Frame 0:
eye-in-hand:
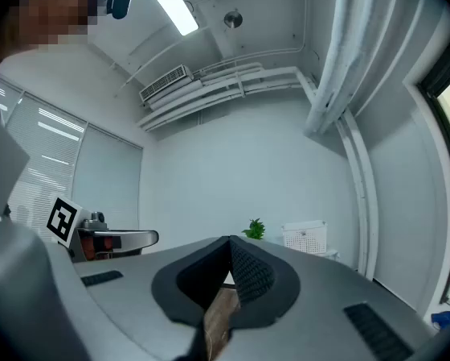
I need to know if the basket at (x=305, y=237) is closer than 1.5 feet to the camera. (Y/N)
N

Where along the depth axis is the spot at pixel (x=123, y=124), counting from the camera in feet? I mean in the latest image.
5.3 feet

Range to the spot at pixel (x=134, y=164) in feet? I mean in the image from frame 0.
6.1 feet

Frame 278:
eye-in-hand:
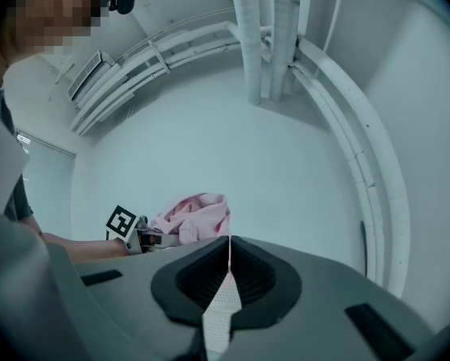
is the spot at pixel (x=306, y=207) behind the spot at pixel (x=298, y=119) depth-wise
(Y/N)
N

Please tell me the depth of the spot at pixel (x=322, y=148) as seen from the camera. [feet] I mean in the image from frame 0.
4.2 feet

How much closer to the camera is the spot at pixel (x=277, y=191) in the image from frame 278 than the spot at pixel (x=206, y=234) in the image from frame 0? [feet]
2.8 feet

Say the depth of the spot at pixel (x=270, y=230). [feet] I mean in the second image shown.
2.4 feet

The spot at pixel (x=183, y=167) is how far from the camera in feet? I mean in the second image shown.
3.1 feet

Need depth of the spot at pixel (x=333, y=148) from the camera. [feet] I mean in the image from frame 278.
2.4 feet

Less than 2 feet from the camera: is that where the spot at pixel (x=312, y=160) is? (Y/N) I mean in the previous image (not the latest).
N

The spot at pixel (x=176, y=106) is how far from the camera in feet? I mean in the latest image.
3.8 feet

